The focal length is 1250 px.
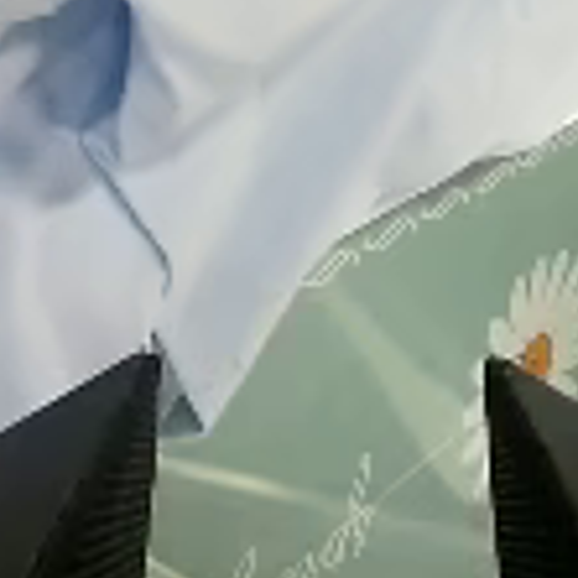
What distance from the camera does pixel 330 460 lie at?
457 millimetres

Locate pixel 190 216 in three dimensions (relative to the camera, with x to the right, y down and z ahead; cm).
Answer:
(-2.8, -2.1, 35.2)

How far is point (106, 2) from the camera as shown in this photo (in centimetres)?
30.4

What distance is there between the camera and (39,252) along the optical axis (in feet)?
1.02

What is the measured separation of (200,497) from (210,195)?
102mm

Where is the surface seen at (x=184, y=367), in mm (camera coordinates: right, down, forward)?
(-31, 23, 373)

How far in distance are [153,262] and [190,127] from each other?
0.127 ft

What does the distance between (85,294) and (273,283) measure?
81 mm

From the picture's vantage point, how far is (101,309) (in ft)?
1.10

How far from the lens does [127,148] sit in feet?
1.06

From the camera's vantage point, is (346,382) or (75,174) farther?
(346,382)

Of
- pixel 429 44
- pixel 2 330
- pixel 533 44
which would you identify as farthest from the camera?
pixel 533 44

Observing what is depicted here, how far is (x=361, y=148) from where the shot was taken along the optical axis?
0.41 metres

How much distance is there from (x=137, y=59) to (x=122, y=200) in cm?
3.8

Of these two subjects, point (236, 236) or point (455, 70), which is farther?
point (455, 70)

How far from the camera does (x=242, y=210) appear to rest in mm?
371

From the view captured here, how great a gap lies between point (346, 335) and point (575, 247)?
0.18 m

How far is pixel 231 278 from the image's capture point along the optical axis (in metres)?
0.38

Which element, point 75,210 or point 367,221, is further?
point 367,221

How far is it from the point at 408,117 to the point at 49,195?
158 mm

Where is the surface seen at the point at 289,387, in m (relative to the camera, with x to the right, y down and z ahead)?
(0.000, 0.033, 0.421)

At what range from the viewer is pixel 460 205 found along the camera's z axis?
0.48 meters

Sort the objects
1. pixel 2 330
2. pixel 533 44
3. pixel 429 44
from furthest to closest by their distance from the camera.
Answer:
pixel 533 44, pixel 429 44, pixel 2 330
